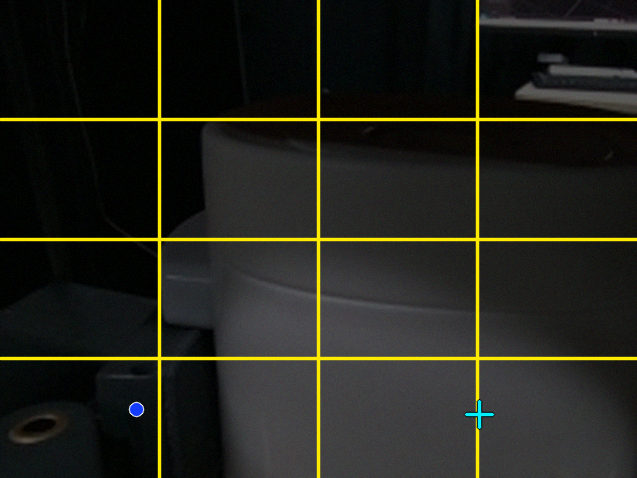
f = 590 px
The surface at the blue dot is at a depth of 0.072m.
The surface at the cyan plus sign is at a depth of 0.062m.
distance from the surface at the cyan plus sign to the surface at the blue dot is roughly 0.041m
